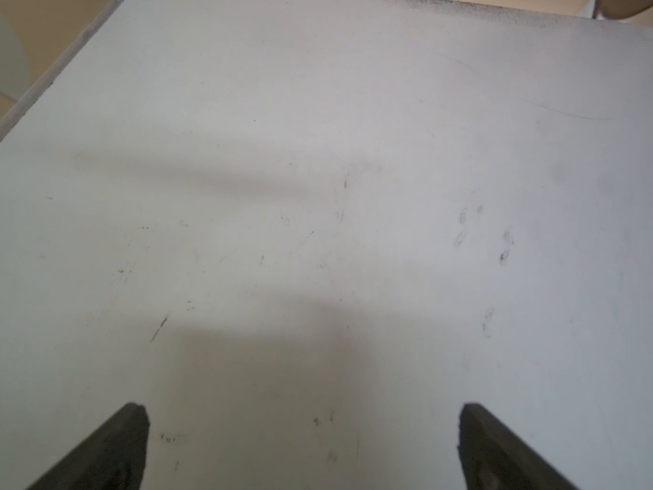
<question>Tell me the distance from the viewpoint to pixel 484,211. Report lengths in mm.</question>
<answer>roughly 197 millimetres</answer>
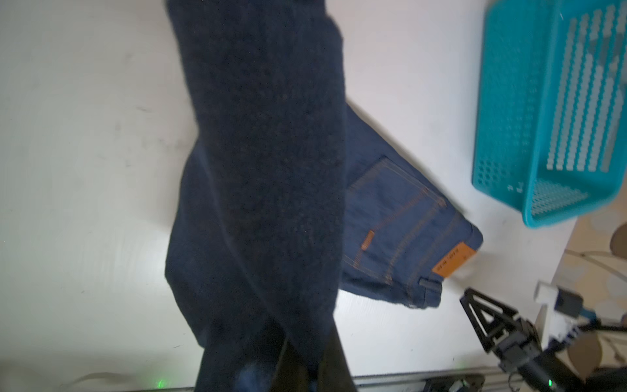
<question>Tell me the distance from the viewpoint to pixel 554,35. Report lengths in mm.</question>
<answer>roughly 266 millimetres</answer>
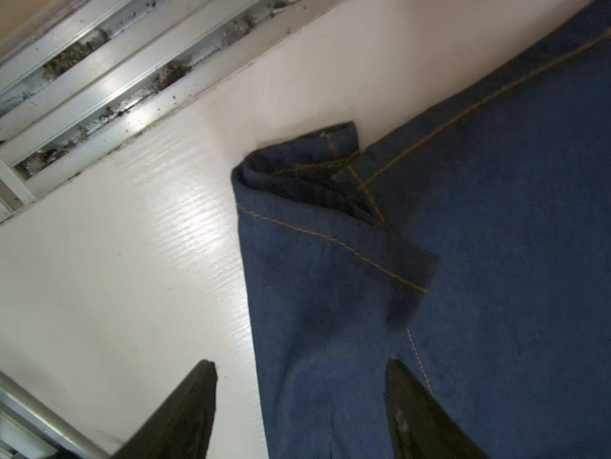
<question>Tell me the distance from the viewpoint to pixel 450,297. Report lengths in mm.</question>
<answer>roughly 158 millimetres</answer>
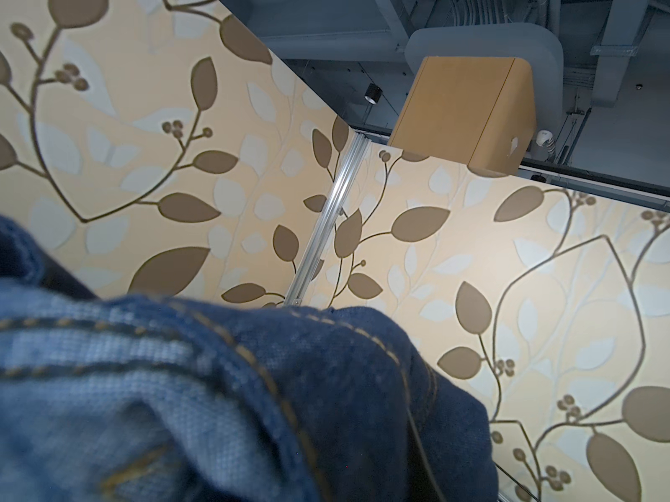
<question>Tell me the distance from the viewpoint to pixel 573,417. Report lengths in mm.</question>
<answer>roughly 406 millimetres</answer>
